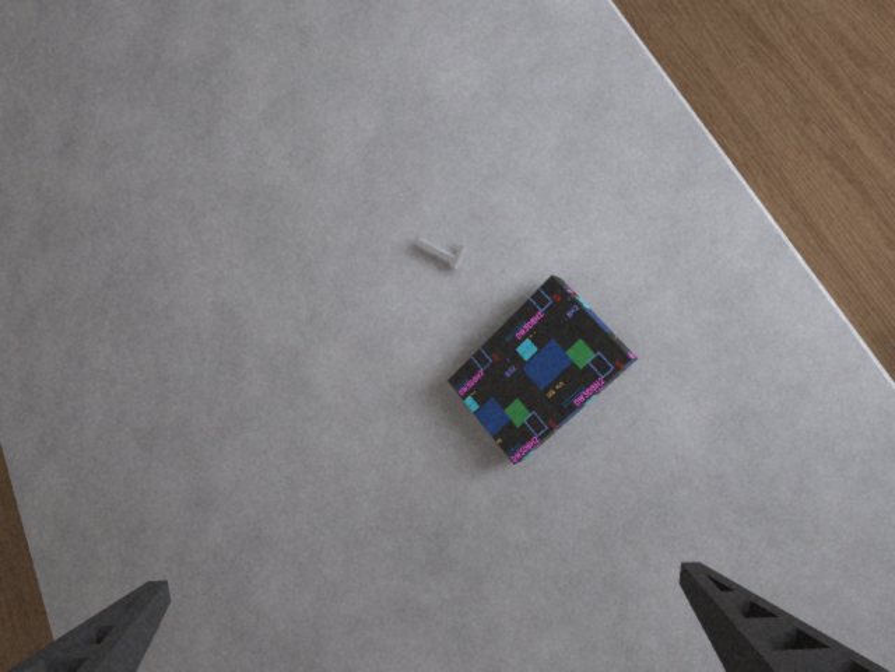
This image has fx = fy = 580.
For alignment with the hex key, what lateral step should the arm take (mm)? right by 14
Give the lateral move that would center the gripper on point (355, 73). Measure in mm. left by 51
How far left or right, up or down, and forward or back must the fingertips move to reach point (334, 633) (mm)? left by 72, then down by 257, then forward by 273
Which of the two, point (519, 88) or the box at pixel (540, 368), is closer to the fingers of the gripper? box
